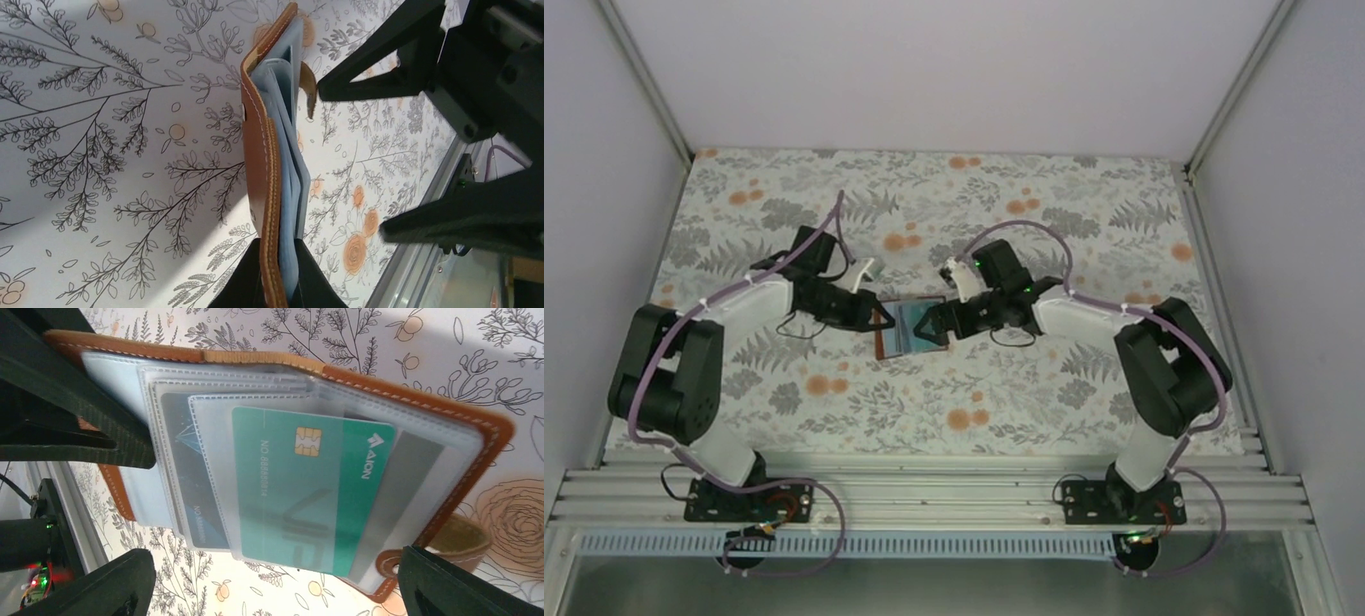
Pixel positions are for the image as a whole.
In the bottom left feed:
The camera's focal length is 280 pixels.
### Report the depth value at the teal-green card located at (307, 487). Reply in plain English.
The depth is 0.101 m.

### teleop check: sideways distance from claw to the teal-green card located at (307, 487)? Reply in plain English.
Around 0.010 m right.

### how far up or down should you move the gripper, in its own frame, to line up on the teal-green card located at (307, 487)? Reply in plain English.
Shift 0.021 m up to line up.

